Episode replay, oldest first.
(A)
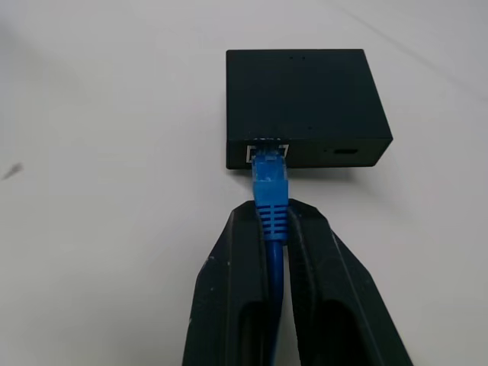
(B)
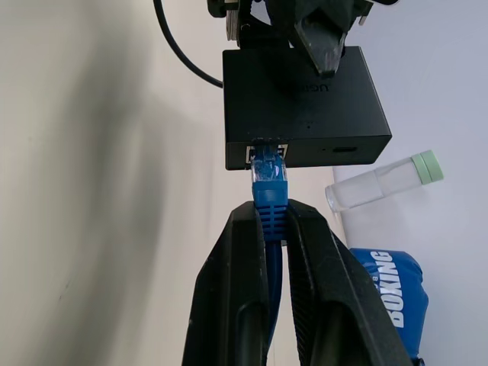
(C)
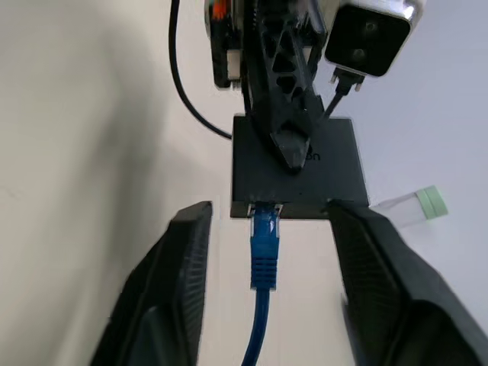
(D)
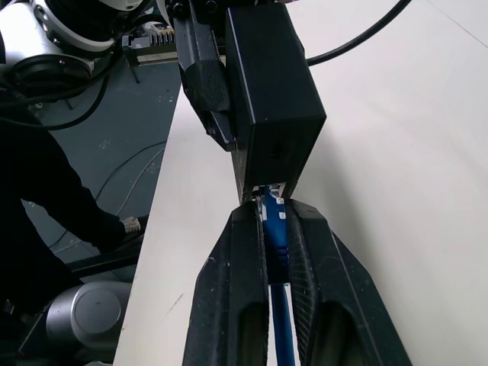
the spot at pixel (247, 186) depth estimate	10 centimeters
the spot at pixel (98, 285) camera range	38 centimeters
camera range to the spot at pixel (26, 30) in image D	22 centimeters
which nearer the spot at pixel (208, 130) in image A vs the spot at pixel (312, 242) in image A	the spot at pixel (312, 242) in image A
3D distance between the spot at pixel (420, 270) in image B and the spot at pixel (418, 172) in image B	18 centimeters
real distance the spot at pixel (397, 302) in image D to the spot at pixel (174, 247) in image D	17 centimeters
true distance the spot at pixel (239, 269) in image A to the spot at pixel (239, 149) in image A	4 centimeters
